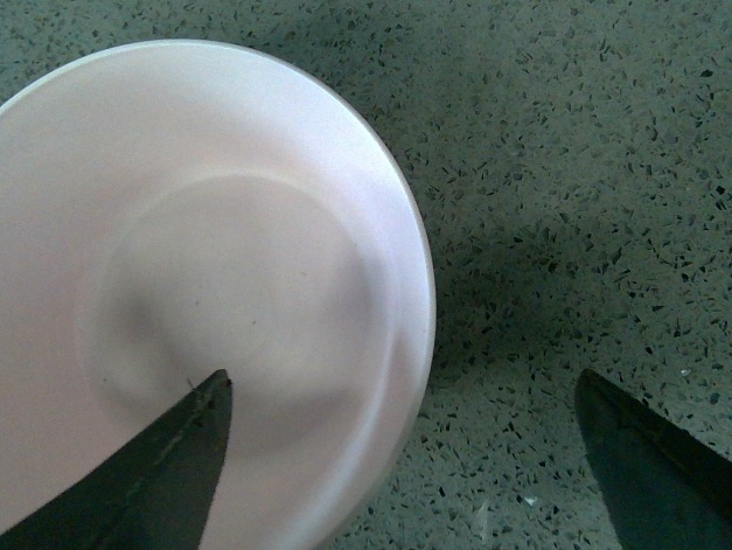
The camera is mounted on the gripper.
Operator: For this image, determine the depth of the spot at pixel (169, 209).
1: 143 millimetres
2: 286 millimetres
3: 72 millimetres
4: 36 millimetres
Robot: 1
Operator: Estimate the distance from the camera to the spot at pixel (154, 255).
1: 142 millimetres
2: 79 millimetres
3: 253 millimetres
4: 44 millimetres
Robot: 1
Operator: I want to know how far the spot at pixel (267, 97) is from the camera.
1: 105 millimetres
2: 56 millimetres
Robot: 1
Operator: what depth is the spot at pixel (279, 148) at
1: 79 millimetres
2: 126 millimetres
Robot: 2
